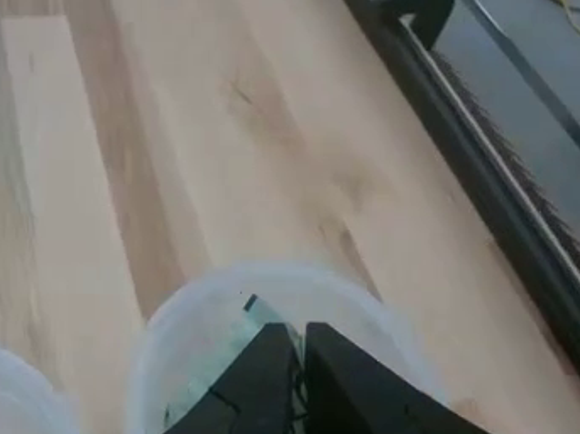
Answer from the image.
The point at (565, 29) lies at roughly 234.9 centimeters from the camera.
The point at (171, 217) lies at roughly 31.0 centimeters from the camera.
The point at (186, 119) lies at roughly 35.8 centimeters from the camera.
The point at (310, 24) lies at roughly 45.1 centimeters from the camera.
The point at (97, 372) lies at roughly 24.9 centimeters from the camera.
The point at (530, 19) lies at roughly 232.7 centimeters from the camera.
